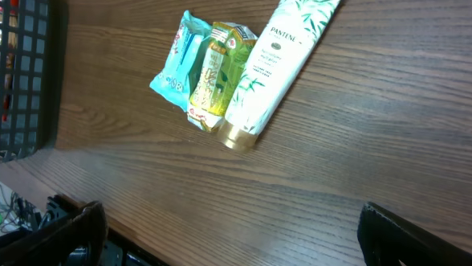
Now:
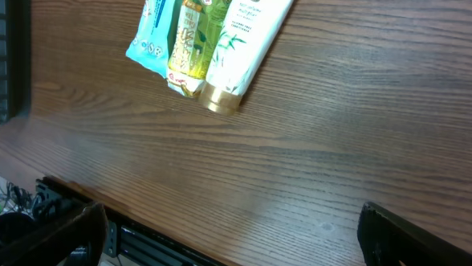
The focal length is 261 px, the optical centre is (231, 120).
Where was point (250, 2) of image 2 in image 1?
[272, 49]
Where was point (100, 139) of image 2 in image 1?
[115, 163]
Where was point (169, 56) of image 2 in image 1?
[191, 92]
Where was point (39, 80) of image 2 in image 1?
[64, 102]
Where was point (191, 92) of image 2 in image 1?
[209, 127]
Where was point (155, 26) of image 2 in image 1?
[180, 64]
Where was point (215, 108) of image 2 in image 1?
[232, 145]
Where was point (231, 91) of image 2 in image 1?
[248, 130]
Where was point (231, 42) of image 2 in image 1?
[251, 85]
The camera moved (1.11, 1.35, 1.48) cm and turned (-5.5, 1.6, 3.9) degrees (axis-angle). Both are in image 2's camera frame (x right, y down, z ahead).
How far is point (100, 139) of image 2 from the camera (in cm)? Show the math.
In image 1: (115, 163)
Lens distortion: small
Without the rotation = (115, 163) rotated by (5.5, -1.6, -3.9) degrees = (110, 146)
Disparity in x = 110 - 100 = 10 px
Pixels from centre = 110 - 231 = -121 px
Depth = (focal length * move right - pixels from centre * move ahead) / disparity = (261 * 1.11 - (-121) * 1.48) / 10 = (289.71 - (-179.08)) / 10 = 468.79 / 10 = 46.9 cm
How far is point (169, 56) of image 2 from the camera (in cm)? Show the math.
In image 1: (191, 92)
Lens distortion: small
Without the rotation = (191, 92) rotated by (5.5, -1.6, -3.9) degrees = (180, 69)
Disparity in y = 69 - 56 = 13 px
Pixels from centre = 69 - 120 = -51 px
Depth = (focal length * move down - pixels from centre * move ahead) / disparity = (261 * 1.35 - (-51) * 1.48) / 13 = (352.35 - (-75.48)) / 13 = 427.83 / 13 = 32.9 cm
